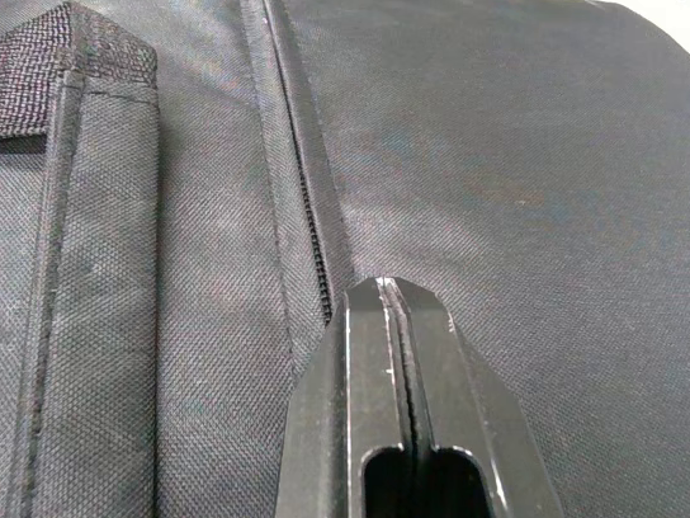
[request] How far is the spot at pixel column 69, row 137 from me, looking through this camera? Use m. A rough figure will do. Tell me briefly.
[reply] Somewhere near 0.11 m.
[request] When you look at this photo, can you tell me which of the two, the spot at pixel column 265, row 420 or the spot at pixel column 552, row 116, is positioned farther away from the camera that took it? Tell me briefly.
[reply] The more distant is the spot at pixel column 552, row 116.
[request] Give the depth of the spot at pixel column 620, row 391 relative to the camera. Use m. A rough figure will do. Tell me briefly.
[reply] About 0.11 m from the camera.
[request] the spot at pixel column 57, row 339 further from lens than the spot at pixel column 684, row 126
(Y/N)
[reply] N
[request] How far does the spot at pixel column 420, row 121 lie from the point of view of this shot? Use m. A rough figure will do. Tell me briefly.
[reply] I'd estimate 0.16 m.
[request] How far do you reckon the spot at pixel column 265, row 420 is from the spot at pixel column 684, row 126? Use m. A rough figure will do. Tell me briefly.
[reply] Close to 0.20 m.
